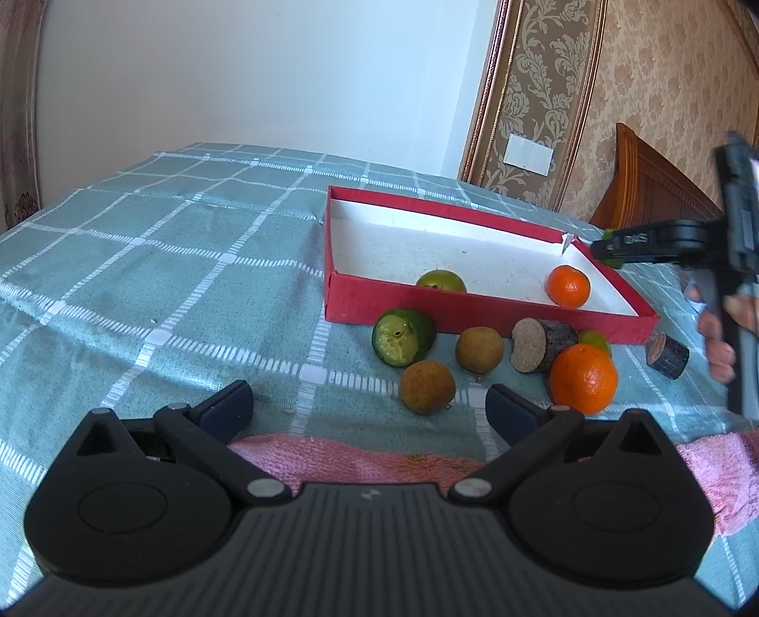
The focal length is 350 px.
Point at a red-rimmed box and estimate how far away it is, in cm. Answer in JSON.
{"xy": [383, 240], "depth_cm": 33.4}
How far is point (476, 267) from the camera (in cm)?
32.5
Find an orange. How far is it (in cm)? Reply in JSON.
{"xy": [583, 380], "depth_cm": 16.3}
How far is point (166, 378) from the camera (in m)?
0.15
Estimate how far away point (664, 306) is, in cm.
38.8
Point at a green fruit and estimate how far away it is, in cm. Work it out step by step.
Position in the image: (441, 279)
Edges: (421, 276), (463, 283)
Size in the image = √((463 − 421)² + (283 − 276)²) = 43 px
Physical size ≈ 2.9 cm
Depth = focal length × physical size ÷ size in the image = 350 × 2.9 ÷ 43 = 23.6 cm
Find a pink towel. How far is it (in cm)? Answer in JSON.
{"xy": [296, 463], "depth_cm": 11.8}
